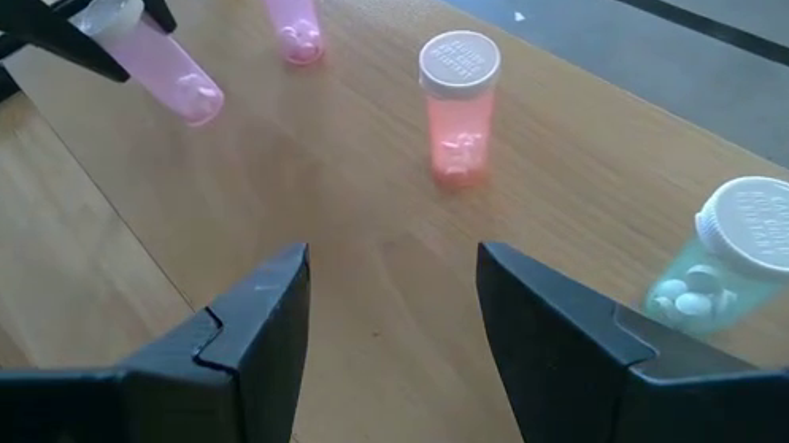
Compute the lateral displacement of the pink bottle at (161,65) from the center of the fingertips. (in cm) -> left: 9.0 centimeters
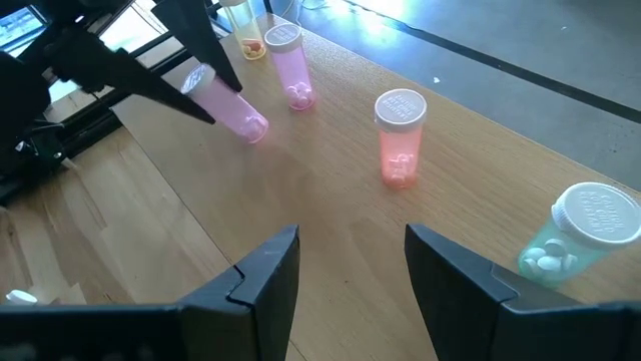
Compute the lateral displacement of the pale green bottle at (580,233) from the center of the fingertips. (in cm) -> right: 8.2 centimeters
